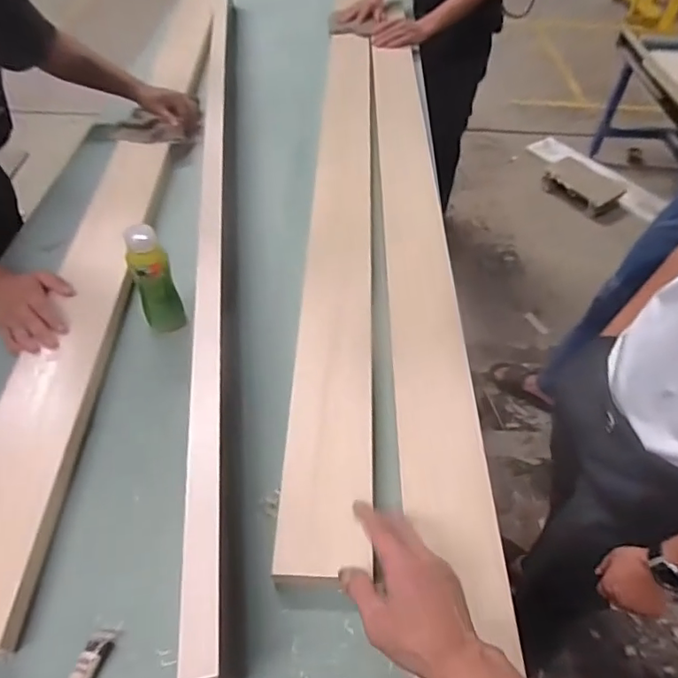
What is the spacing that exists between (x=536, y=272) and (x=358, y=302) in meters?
1.493

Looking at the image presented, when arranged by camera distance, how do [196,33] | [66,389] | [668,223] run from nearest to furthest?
[66,389], [668,223], [196,33]

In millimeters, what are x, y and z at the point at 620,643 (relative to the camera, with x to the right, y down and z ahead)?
(703, 761, 1323)

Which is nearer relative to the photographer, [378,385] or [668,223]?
[378,385]

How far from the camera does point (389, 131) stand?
119.7 centimetres

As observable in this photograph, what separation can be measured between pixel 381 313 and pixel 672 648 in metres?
1.256

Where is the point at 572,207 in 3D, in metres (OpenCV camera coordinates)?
(1.147, -0.647, 2.601)

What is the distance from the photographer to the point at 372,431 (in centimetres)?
69.0

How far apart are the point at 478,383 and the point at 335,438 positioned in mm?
1287

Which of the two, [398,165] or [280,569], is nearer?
[280,569]

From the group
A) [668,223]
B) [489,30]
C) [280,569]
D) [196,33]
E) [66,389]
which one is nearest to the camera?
[280,569]

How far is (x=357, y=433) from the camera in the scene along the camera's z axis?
0.682 metres

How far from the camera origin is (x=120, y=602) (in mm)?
580

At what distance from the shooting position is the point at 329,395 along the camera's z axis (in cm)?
71.2

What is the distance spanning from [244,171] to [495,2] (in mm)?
1104

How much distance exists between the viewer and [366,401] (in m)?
0.710

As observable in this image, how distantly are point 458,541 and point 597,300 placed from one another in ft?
3.519

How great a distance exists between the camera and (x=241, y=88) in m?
1.400

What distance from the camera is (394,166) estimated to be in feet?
3.634

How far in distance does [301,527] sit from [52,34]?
1128 millimetres

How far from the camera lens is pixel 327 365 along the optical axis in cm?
74.2

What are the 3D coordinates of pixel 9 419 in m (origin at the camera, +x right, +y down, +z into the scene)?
(-0.415, 0.101, 0.666)

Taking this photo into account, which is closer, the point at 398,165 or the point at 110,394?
the point at 110,394
